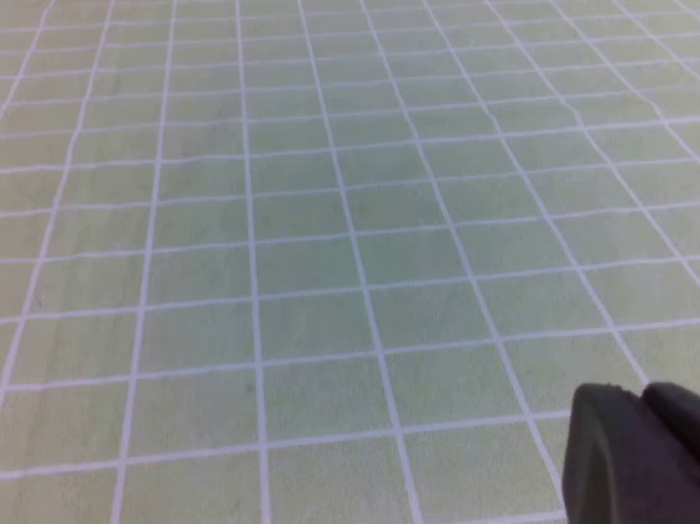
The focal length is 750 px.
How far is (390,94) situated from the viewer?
47.3cm

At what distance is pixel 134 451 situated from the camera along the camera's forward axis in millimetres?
266

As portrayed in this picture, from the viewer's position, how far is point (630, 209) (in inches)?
14.86

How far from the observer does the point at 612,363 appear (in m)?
0.298

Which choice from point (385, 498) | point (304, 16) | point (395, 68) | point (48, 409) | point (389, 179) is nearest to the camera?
point (385, 498)

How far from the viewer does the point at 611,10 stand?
0.580 m

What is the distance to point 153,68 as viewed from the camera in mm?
497

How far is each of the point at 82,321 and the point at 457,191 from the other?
0.195 meters

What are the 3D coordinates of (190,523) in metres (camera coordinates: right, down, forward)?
(-0.052, 0.086, 0.244)

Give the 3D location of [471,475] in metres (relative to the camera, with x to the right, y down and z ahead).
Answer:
(0.042, 0.074, 0.258)

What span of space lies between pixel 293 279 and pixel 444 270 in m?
0.069

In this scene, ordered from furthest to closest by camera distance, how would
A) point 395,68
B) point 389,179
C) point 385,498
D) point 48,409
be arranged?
point 395,68, point 389,179, point 48,409, point 385,498

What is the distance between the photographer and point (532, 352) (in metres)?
0.303

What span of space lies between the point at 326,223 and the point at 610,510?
11.66 inches

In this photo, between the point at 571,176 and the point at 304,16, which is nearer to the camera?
the point at 571,176

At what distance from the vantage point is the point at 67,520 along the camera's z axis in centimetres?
24.5

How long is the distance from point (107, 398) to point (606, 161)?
285mm

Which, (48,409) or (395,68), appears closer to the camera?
(48,409)

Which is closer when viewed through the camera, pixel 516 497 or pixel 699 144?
pixel 516 497

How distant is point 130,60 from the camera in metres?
0.506

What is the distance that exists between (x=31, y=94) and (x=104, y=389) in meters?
0.255

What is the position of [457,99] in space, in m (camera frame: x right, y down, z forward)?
(0.067, -0.101, 0.469)

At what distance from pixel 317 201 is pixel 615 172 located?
15.9 cm
